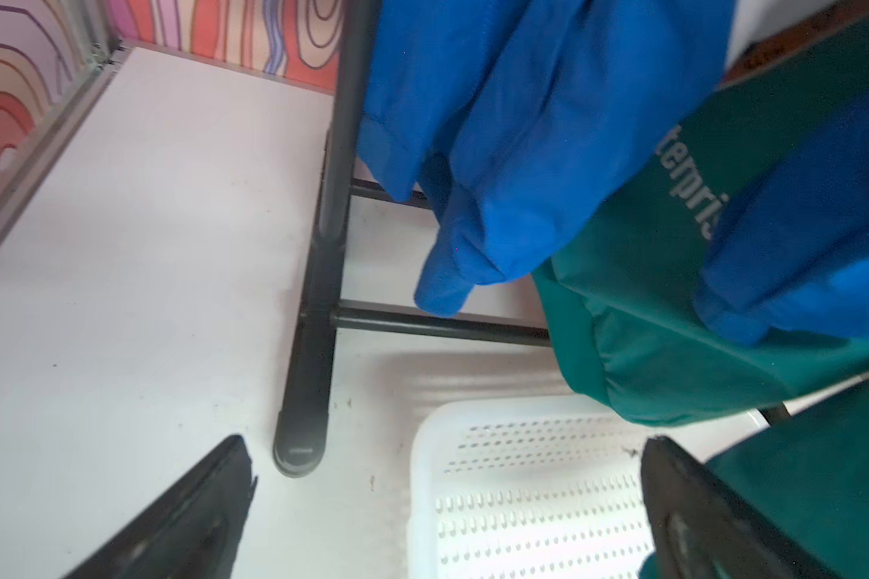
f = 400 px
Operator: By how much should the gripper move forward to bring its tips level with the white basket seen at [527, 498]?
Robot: ~6.2 inches
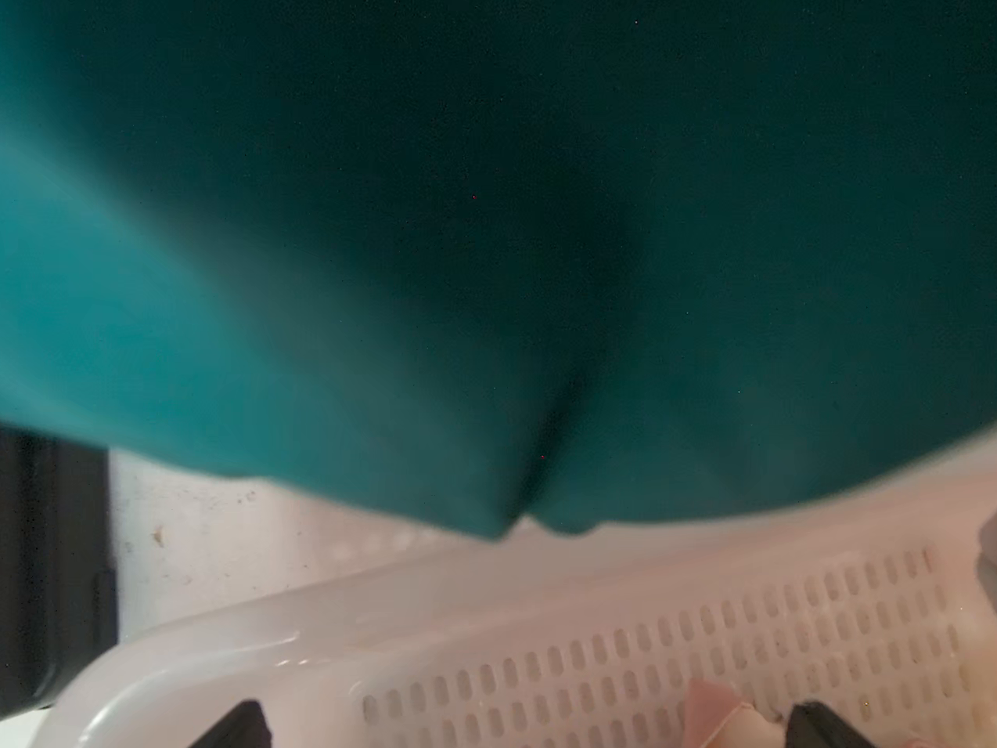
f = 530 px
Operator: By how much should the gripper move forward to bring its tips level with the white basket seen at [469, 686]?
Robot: ~3.3 inches
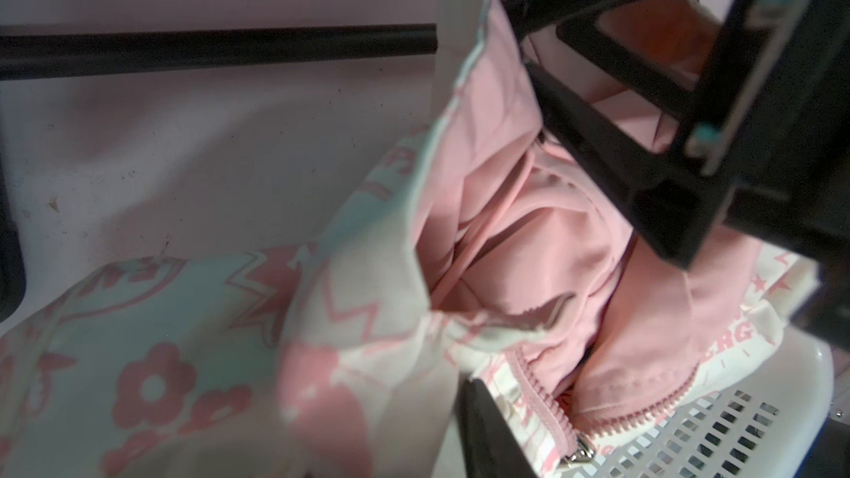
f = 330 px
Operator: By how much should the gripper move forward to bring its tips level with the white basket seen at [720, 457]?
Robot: ~2.5 inches
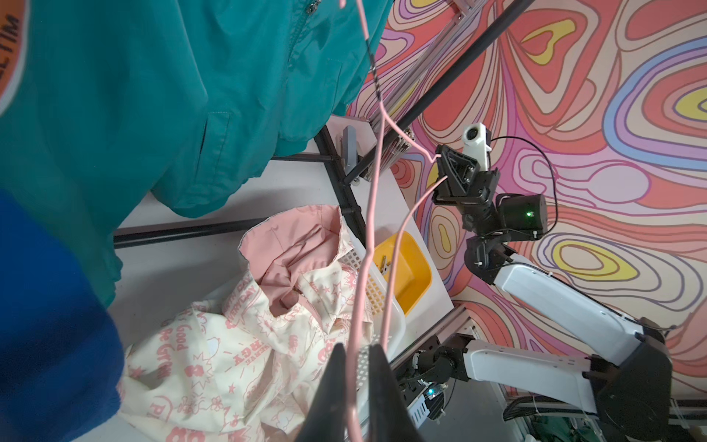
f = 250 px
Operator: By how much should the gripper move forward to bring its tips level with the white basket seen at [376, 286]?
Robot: ~13.4 inches
